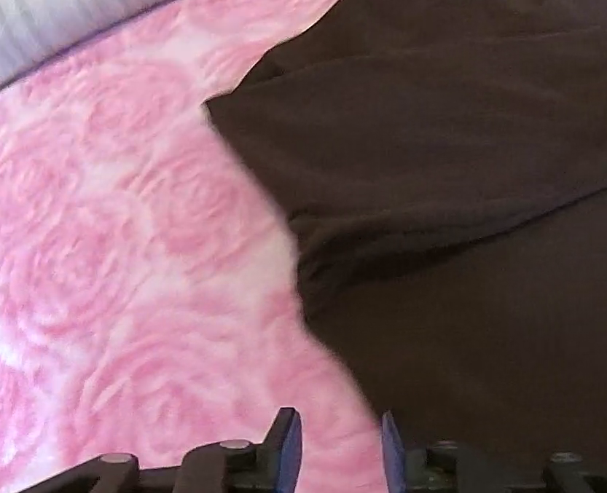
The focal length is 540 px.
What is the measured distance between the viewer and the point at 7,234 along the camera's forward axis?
1.229 feet

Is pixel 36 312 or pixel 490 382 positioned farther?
pixel 36 312

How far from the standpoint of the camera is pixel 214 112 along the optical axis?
0.375 meters

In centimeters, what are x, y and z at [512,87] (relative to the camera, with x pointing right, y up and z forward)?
(13.0, 10.4, 31.7)

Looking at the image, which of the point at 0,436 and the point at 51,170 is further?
the point at 51,170

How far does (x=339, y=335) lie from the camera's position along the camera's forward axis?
26.0 centimetres

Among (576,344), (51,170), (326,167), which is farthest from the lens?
(51,170)

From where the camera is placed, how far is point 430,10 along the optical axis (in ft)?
1.239

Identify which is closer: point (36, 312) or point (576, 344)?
point (576, 344)

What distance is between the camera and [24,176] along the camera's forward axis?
40.7 centimetres

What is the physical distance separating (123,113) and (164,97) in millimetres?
36

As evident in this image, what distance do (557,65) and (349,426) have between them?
268 millimetres

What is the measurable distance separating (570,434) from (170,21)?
1.550 feet

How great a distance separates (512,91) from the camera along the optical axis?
31.5 cm

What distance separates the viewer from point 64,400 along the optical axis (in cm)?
28.5

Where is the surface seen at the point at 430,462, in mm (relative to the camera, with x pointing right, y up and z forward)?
(25, -42, 98)

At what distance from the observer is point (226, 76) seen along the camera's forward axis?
415 millimetres

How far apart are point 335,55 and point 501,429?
0.275 metres

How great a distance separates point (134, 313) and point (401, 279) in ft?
0.519

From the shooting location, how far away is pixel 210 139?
0.379 meters

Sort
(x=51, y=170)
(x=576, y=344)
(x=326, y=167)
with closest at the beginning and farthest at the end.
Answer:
1. (x=576, y=344)
2. (x=326, y=167)
3. (x=51, y=170)

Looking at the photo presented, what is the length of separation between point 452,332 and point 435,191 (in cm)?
8.1

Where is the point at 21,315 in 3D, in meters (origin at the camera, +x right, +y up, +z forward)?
(-0.191, -0.042, 0.328)
